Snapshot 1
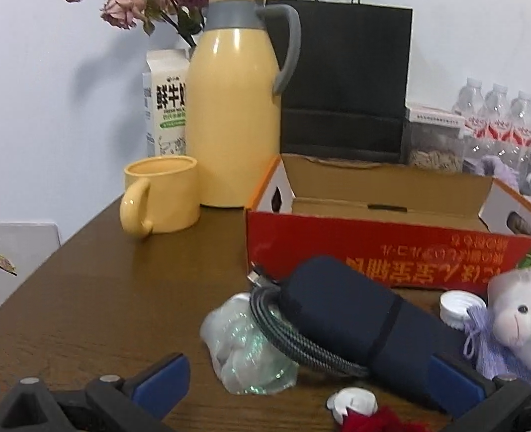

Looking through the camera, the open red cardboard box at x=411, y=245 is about 30 centimetres away.
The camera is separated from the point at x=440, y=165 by 60 centimetres.
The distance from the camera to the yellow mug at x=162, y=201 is 43 centimetres.
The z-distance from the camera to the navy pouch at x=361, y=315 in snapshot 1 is 22 centimetres.
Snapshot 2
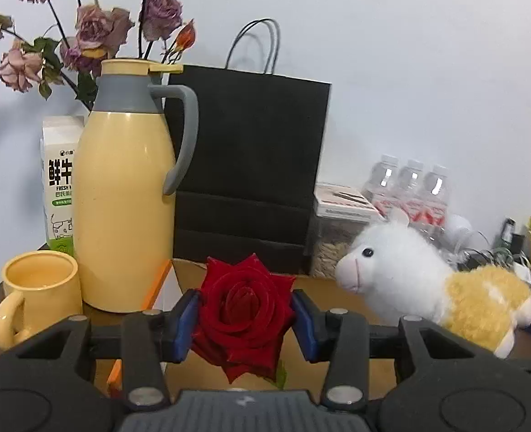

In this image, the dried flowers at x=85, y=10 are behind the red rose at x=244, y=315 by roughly 20 centimetres.
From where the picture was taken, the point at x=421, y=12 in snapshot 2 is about 55 centimetres away.
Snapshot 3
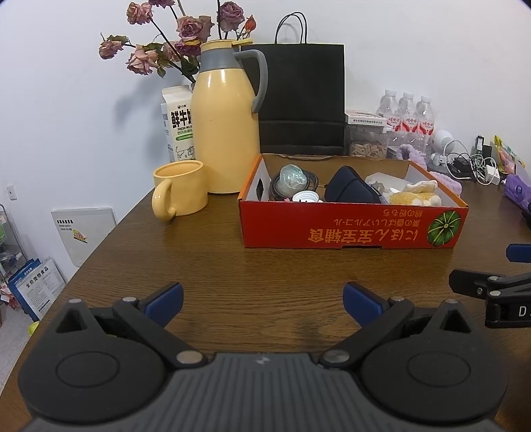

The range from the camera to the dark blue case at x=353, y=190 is 35 centimetres.
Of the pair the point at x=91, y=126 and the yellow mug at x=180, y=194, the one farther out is the point at x=91, y=126.
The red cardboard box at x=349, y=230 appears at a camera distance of 30 centimetres.
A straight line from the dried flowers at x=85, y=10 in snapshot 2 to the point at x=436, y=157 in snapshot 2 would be 69 centimetres long.
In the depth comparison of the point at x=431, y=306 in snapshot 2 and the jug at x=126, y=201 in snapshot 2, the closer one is the point at x=431, y=306 in snapshot 2.
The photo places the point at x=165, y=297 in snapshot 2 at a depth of 37 centimetres.
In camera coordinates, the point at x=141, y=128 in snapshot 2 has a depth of 36 centimetres.
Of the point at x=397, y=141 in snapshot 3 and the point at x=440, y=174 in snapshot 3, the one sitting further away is the point at x=397, y=141 in snapshot 3.
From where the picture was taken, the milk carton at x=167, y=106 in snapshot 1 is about 58 centimetres away.
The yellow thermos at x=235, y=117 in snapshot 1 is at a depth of 48 centimetres.
